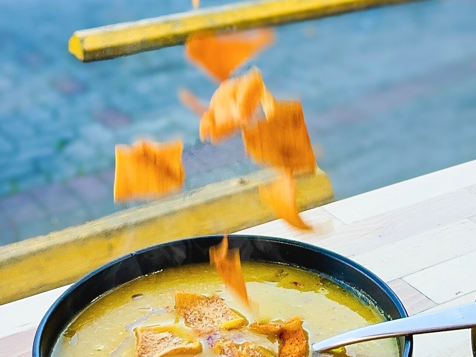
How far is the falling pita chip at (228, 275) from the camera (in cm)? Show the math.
Opposite edges: (210, 247), (250, 308)
Actual size ≈ 3.4 cm
Size in pixels = sqrt((250 - 210)^2 + (308 - 247)^2) = 73 px
Focal length ≈ 860 px
Distance = focal length * actual size / size in pixels = 860 * 3.4 / 73 = 40.1 cm
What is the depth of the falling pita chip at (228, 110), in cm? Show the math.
Opposite edges: (256, 68), (211, 141)
Actual size ≈ 3.8 cm
Size in pixels = sqrt((256 - 211)^2 + (141 - 68)^2) = 86 px
Distance = focal length * actual size / size in pixels = 860 * 3.8 / 86 = 38.0 cm
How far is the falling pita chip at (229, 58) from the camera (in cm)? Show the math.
Opposite edges: (185, 50), (273, 40)
Actual size ≈ 3.7 cm
Size in pixels = sqrt((273 - 185)^2 + (50 - 40)^2) = 89 px
Distance = focal length * actual size / size in pixels = 860 * 3.7 / 89 = 35.8 cm
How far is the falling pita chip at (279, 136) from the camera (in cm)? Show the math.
Opposite edges: (242, 137), (309, 137)
Actual size ≈ 2.8 cm
Size in pixels = 309 - 242 = 67 px
Distance = focal length * actual size / size in pixels = 860 * 2.8 / 67 = 35.9 cm
